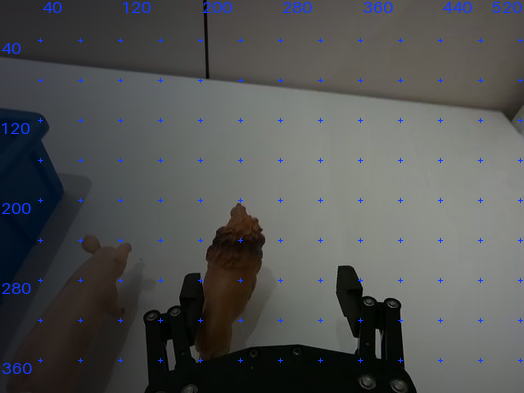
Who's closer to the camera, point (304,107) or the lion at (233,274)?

lion at (233,274)

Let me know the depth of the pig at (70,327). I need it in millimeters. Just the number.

161

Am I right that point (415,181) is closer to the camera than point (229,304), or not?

no

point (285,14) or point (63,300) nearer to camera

point (63,300)

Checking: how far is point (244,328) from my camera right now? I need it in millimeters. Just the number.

215

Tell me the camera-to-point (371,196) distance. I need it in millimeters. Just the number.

312

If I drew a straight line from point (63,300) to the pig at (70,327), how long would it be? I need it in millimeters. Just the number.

17

